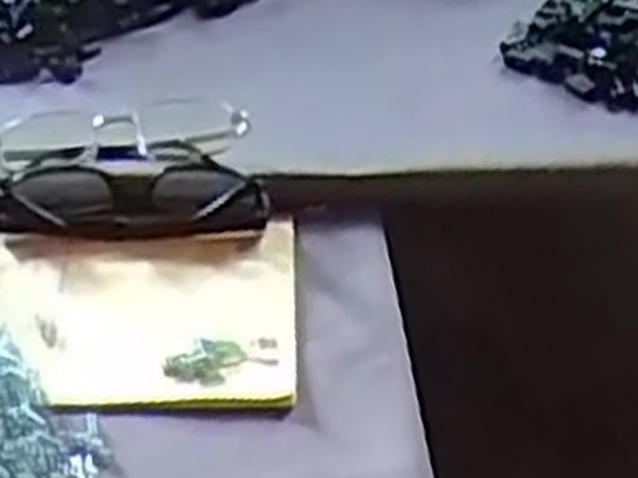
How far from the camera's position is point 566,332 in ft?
2.408

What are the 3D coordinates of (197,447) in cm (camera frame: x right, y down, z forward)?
(-4.9, 8.3, 53.3)

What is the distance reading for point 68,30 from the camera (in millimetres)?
813

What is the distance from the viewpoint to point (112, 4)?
0.842 metres

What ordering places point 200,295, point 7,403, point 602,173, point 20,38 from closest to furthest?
point 7,403 < point 200,295 < point 602,173 < point 20,38

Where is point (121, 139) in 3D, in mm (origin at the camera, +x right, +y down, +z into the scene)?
(-103, -52, 688)

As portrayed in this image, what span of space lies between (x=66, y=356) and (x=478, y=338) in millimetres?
245

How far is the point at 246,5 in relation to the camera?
87.6cm

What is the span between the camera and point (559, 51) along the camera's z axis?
2.564ft

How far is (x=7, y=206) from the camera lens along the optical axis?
64.5cm

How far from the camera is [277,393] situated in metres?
0.554

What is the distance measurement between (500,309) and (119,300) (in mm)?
216

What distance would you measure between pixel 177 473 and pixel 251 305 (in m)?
0.112

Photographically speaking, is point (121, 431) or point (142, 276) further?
point (142, 276)

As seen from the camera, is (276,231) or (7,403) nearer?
(7,403)

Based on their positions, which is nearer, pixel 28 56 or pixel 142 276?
pixel 142 276

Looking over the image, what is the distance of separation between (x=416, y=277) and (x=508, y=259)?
0.173 feet

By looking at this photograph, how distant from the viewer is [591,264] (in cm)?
72.4

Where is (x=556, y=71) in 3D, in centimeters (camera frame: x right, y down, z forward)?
(14.0, -9.9, 78.0)

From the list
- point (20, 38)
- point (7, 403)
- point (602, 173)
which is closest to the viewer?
point (7, 403)

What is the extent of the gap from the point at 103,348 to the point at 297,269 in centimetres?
10.9

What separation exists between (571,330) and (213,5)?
32.0 centimetres

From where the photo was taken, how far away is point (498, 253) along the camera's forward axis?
27.84 inches
